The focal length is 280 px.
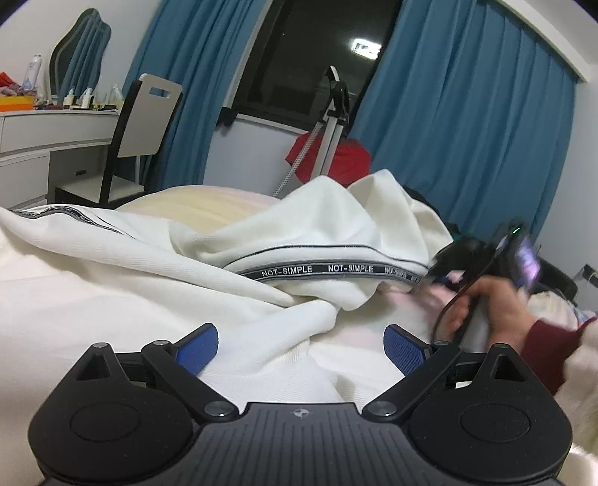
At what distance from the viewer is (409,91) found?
4.486ft

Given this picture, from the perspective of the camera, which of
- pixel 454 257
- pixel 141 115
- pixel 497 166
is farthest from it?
pixel 497 166

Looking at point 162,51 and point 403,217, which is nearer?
point 403,217

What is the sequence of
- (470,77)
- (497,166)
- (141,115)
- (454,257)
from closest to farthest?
1. (454,257)
2. (141,115)
3. (470,77)
4. (497,166)

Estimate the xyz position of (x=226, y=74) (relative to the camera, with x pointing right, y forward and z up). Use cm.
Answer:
(-45.9, 138.1, 113.0)

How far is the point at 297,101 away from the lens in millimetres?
1612

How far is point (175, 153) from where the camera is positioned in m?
1.569

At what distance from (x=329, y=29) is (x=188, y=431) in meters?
2.087

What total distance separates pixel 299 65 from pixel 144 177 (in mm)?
1266

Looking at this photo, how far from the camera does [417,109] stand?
145.4 cm

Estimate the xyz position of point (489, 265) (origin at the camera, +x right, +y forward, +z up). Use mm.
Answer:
(224, 282, -6)

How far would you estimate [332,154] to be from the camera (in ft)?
4.124

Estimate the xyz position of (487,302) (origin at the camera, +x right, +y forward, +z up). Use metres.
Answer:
(0.212, 0.267, -0.047)

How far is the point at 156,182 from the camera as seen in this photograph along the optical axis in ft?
5.333

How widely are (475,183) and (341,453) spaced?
2064 mm

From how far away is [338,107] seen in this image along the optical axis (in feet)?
3.244

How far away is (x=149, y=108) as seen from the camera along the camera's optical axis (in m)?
0.949

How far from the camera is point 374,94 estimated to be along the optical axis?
4.532 feet

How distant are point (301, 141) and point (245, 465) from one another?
4.729ft

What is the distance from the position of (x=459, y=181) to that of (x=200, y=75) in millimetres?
1824

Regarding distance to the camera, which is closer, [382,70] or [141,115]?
[141,115]

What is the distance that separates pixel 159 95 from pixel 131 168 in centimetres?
71.2

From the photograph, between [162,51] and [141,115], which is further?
[162,51]
